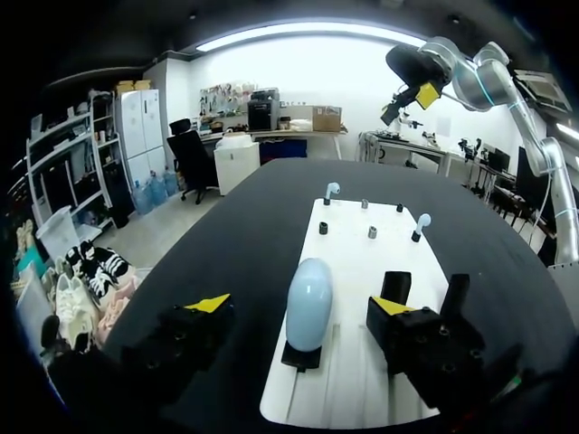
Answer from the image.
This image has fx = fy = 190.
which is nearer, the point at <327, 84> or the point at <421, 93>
point at <421, 93>
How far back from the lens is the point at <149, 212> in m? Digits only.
2.04
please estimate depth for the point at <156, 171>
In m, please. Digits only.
2.34
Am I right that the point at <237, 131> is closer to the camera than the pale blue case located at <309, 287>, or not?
nope
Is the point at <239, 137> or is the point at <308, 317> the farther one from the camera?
point at <239, 137>
